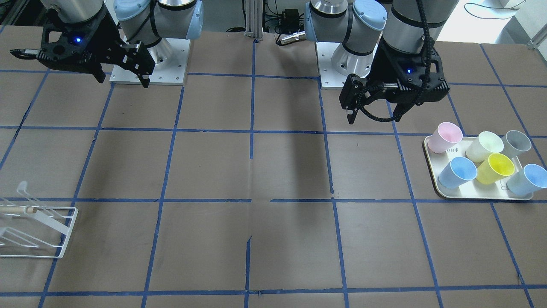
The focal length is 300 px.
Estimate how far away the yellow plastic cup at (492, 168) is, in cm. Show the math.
True span ≈ 6.9 cm
Endpoints: (488, 156), (497, 179)
Span in the image = √((497 - 488)² + (179 - 156)²) = 25 px
Distance from the camera = focal length · true span / span in the image = 300 · 6.9 / 25 = 82.8 cm
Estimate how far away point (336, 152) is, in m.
0.94
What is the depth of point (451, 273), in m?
0.78
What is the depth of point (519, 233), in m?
0.84
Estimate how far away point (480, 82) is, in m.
1.13
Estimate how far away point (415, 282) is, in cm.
76.2
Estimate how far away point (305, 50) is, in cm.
116.7
